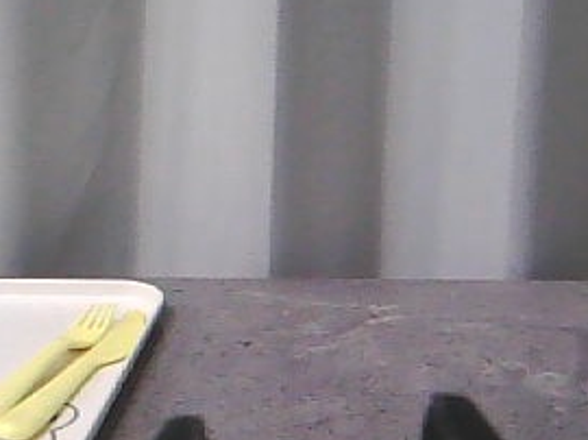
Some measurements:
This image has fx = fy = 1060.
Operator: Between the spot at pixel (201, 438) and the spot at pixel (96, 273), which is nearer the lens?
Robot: spot at pixel (201, 438)
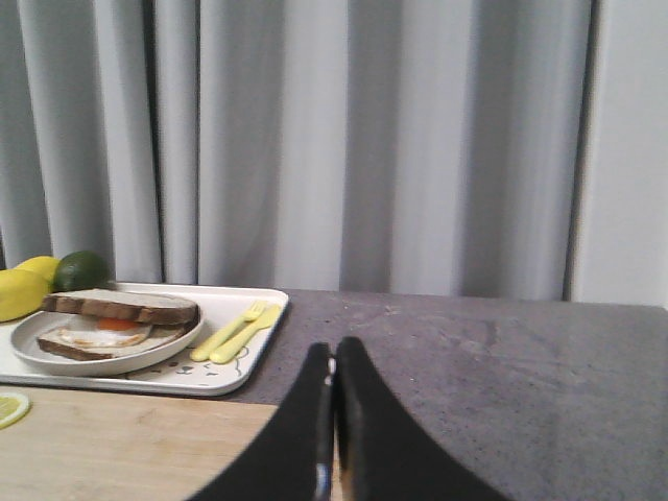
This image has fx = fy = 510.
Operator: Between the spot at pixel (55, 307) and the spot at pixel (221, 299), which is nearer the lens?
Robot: spot at pixel (55, 307)
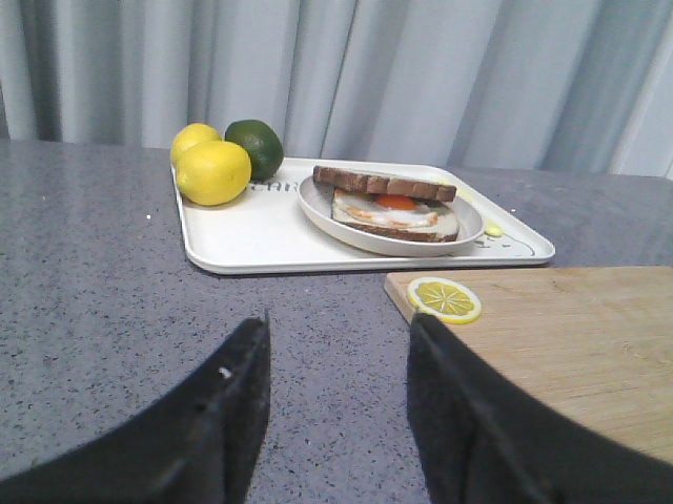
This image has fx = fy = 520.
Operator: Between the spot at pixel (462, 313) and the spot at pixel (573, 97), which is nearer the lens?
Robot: spot at pixel (462, 313)
